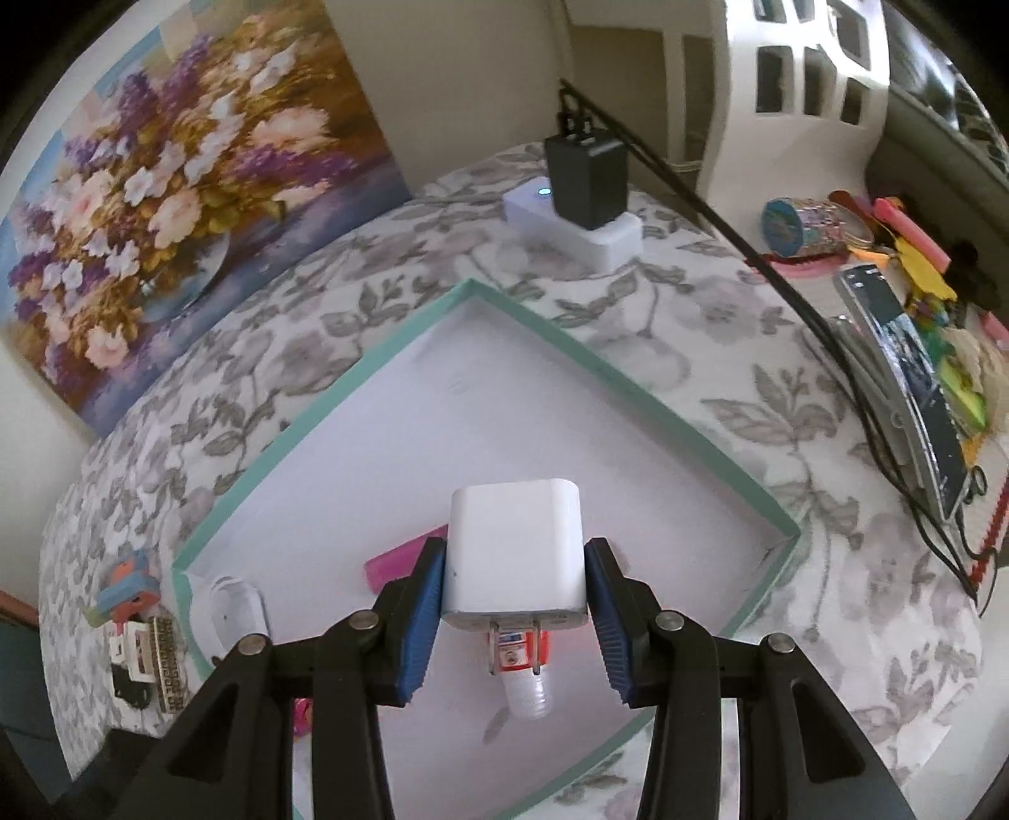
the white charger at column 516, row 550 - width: 1.6 inches
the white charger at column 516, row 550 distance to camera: 4.3 inches
